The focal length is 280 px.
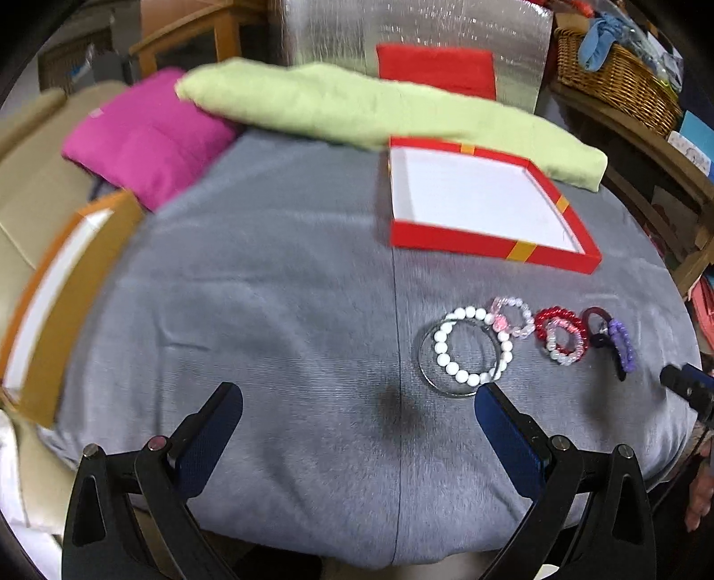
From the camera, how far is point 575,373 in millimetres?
195

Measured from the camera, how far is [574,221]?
302mm

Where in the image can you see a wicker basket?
(620, 80)

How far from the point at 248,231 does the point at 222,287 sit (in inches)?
3.23

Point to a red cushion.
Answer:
(437,72)

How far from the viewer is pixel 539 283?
26.0 cm

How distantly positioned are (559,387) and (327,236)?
271mm

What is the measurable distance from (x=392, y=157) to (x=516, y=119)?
34.4cm

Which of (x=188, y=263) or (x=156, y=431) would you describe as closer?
(x=156, y=431)

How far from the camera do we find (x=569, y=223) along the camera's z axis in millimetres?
316

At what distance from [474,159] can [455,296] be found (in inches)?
13.90

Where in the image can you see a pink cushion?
[147, 138]

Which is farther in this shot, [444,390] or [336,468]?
[444,390]

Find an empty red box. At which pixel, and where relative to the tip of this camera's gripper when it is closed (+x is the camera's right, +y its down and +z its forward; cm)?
[482, 205], offset (17.7, -17.6, 20.8)

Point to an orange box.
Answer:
[58, 285]

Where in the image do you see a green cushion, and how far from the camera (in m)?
[357,106], 0.374 m

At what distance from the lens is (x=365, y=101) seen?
15.18 inches

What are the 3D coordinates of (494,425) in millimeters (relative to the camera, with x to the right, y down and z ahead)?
(52, 45, 86)

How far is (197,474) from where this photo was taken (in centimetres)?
6.2

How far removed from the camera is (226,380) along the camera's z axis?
180 mm

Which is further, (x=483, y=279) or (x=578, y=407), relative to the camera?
(x=483, y=279)

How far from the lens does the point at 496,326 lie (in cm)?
21.4

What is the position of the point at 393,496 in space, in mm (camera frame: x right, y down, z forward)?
(24, 124, 146)
